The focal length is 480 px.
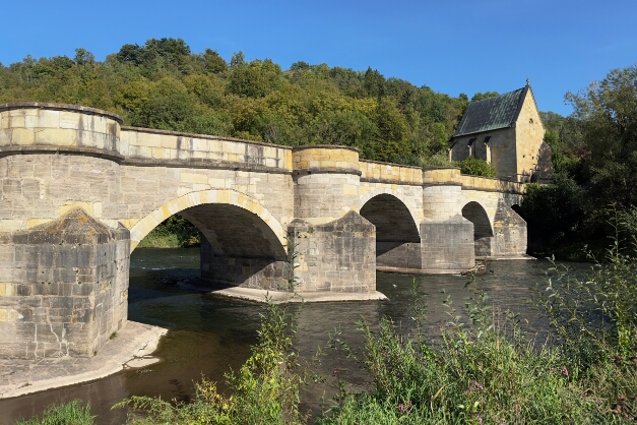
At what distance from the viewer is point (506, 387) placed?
13.1 ft

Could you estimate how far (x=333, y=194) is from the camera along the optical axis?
14914 millimetres

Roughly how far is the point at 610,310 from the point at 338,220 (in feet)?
32.7

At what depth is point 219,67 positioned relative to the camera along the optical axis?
260 ft

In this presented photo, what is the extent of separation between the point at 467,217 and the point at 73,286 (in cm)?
2497

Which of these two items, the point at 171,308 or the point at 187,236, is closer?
the point at 171,308

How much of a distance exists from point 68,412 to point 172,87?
157 feet

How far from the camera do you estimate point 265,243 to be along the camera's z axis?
15.1m

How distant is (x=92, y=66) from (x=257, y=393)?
70.6 m

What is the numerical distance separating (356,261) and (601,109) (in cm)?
1970

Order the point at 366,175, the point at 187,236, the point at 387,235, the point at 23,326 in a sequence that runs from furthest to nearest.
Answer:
the point at 187,236, the point at 387,235, the point at 366,175, the point at 23,326

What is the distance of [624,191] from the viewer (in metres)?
24.6

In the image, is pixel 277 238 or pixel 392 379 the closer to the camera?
pixel 392 379

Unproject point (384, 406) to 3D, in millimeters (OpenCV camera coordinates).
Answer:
(603, 1768, 4348)

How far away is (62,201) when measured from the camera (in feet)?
27.3

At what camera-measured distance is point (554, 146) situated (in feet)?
180

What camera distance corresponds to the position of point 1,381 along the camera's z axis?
691cm

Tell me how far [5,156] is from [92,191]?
1.51 metres

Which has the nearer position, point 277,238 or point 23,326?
point 23,326

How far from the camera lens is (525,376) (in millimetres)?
4273

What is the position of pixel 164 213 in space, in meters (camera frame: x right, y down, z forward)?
(-3.70, 0.01, 11.41)

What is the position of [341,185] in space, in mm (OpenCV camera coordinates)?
(737, -850, 15023)

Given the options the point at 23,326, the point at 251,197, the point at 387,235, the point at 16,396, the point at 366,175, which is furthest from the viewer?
the point at 387,235
